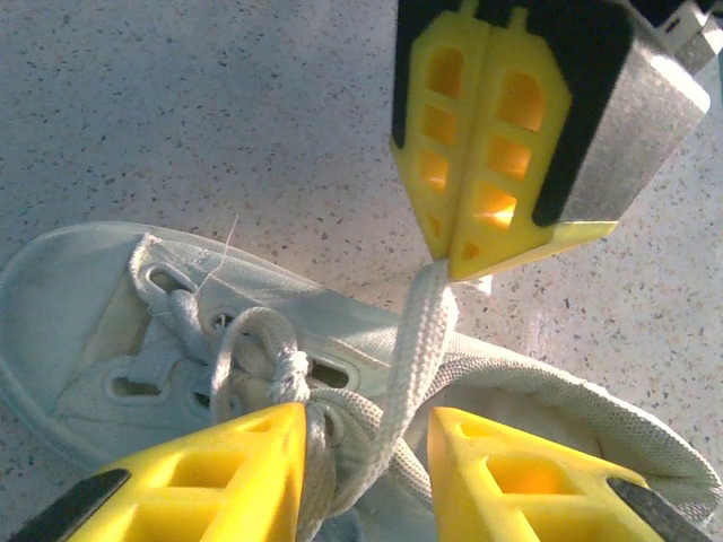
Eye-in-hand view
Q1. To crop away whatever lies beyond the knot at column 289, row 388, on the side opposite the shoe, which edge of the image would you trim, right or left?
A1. right

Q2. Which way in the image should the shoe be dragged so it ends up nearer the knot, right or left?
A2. right

